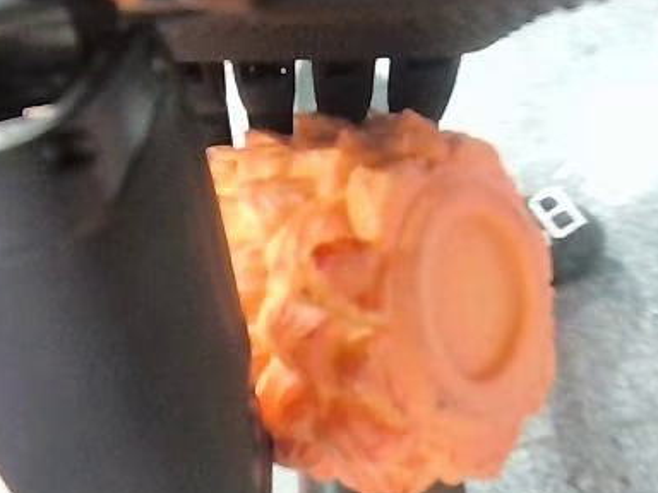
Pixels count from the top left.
<question>Find the depth of the point at (369, 439).</question>
<answer>9.5 cm</answer>
<question>What's the camera depth reading for the point at (299, 120)?</question>
<answer>11.7 cm</answer>
<question>How far does the point at (458, 31) lie from the point of view of this shot?</question>
<answer>6.5 cm</answer>
<question>Distance between the point at (196, 262) and the point at (442, 142) please</question>
<answer>6.3 cm</answer>
<question>how far away is the point at (196, 262) from the camera in this shot</question>
<answer>6.2 cm</answer>
<question>Estimate depth: the point at (442, 28).</question>
<answer>6.3 cm</answer>
<question>Find the distance between the point at (429, 124) and the camera.</question>
<answer>10.6 cm</answer>
